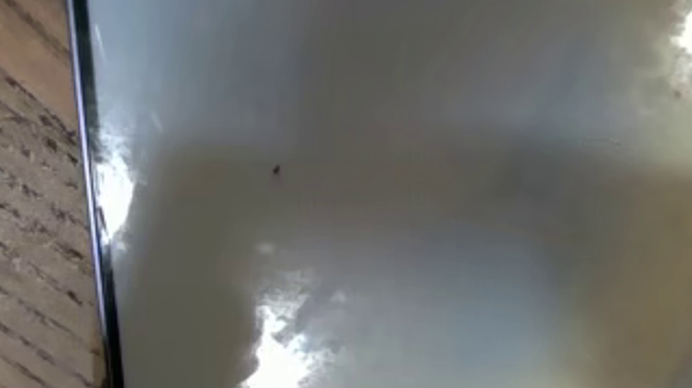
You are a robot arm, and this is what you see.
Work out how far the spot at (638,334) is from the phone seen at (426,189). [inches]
About 1.2 inches.
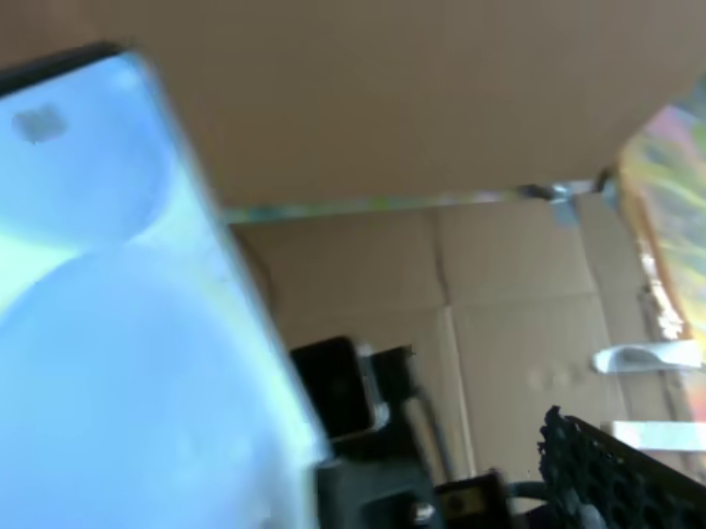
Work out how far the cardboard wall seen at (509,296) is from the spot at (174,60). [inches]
About 29.9 inches.
